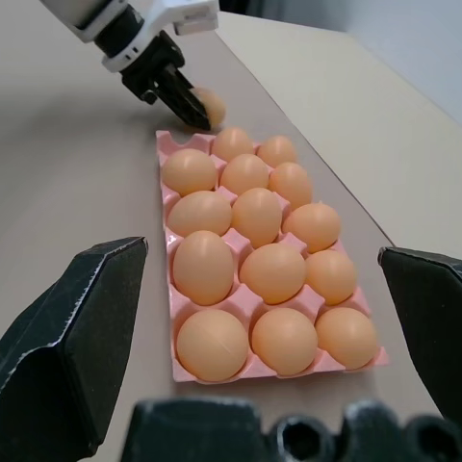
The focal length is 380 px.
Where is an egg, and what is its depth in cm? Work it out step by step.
Location: (203, 264)
Edges: (172, 268), (233, 268)
Apparent size = 233 - 172 = 61 px
Real size ≈ 3.8 cm
Depth = focal length * real size / apparent size = 380 * 3.8 / 61 = 23.7 cm
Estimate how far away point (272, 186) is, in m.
0.33
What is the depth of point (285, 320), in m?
0.22
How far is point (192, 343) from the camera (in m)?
0.20
